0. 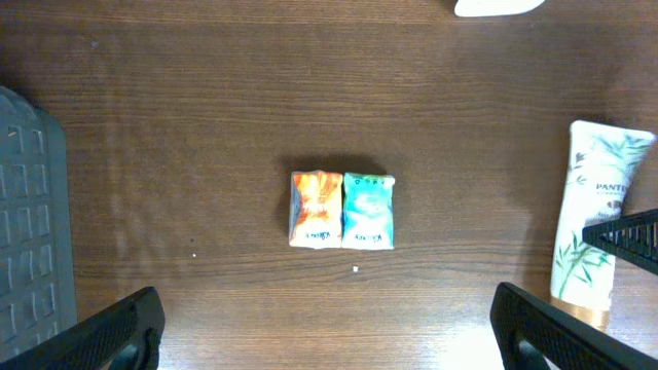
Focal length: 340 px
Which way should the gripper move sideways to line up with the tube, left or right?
Right

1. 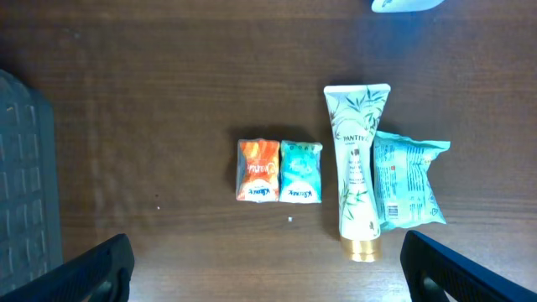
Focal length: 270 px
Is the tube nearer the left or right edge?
Right

